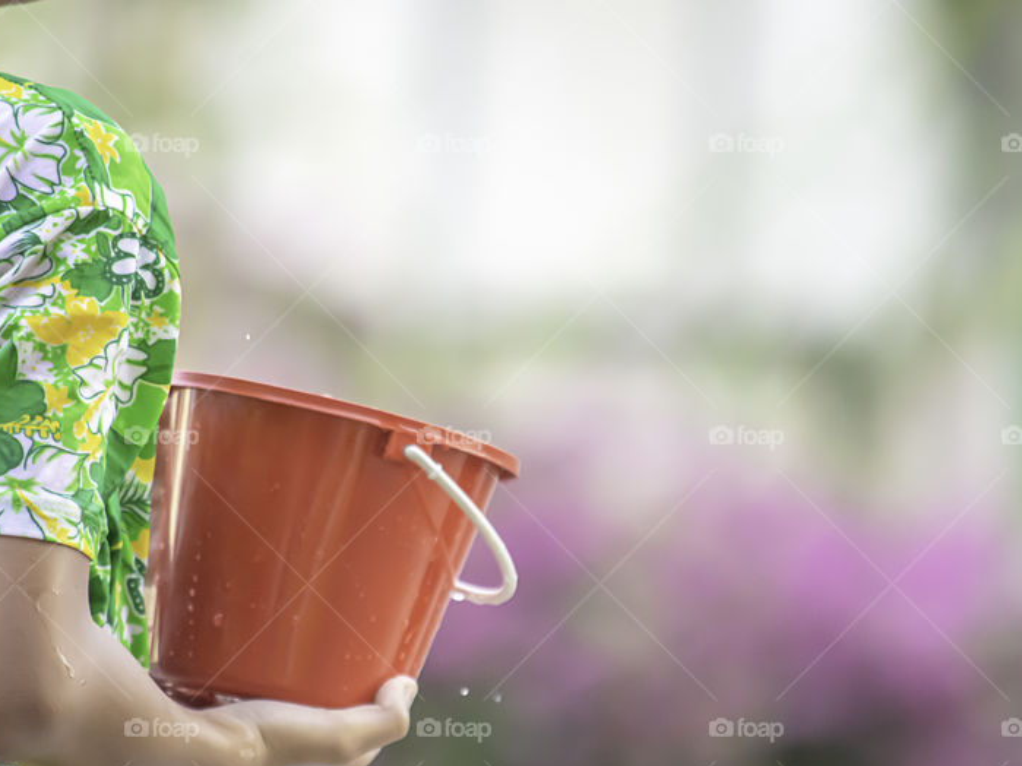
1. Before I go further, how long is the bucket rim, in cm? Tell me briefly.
The physical length of the bucket rim comes to roughly 19.1cm.
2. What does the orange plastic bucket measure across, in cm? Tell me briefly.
Measured across, the orange plastic bucket comes to 20.6cm.
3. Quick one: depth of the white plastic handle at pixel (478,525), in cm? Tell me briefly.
From the viewpoint of this photo, the white plastic handle at pixel (478,525) is 120.0cm away.
